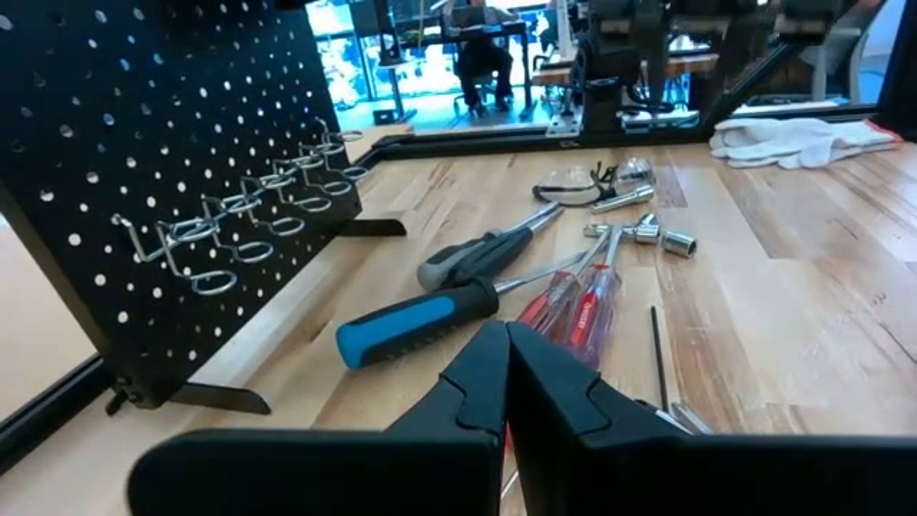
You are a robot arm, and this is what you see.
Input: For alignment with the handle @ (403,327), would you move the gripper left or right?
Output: left
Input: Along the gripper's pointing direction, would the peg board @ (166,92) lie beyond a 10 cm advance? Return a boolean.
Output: True
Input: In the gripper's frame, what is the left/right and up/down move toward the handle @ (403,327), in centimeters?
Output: left by 5.3, down by 10.0
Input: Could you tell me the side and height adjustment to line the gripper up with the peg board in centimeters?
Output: left by 20.4, up by 5.8
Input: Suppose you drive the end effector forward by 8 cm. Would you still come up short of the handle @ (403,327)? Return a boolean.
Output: True
